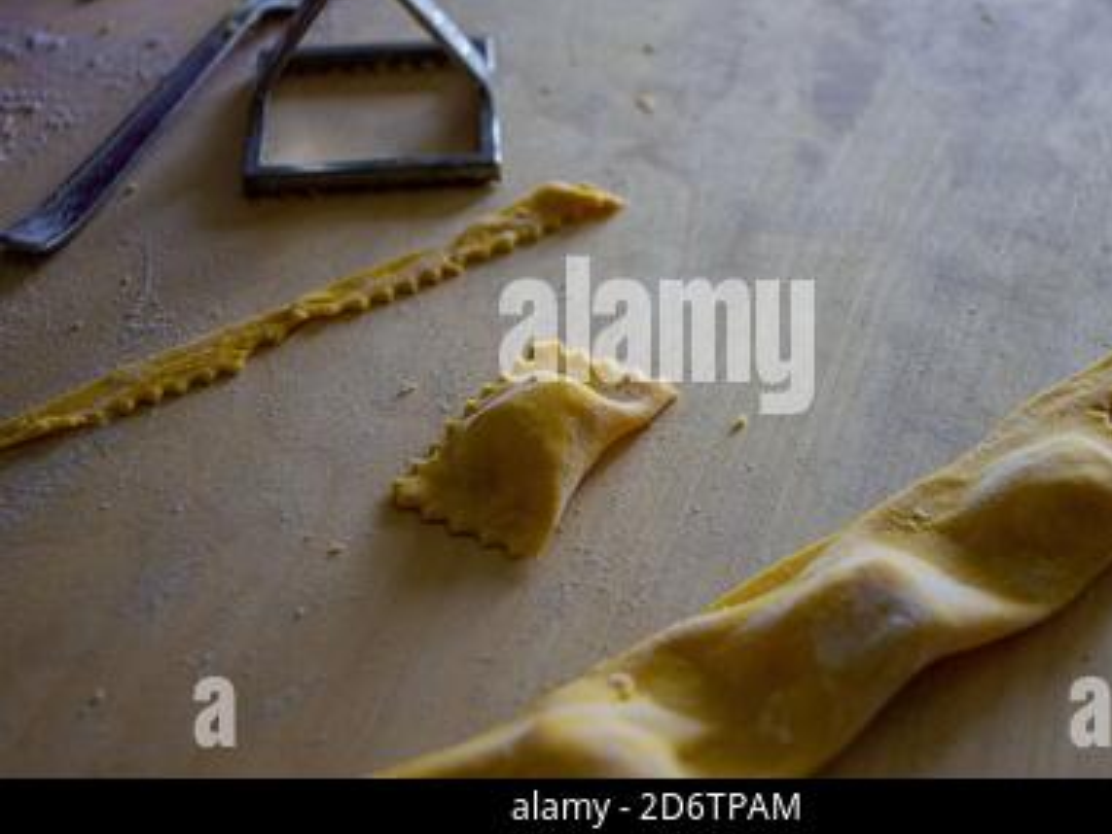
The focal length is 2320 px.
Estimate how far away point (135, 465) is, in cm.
46.8
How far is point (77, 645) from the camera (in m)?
0.436
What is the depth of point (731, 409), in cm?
47.8
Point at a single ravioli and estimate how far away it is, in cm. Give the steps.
Location: (529, 447)
Opposite edges: (430, 520), (634, 371)
Size in the image = sqrt((634 - 430)^2 + (520 - 371)^2) = 253 px
Actual size ≈ 5.0 cm
Distance = focal length * actual size / size in the image = 2320 * 5.0 / 253 = 45.8 cm
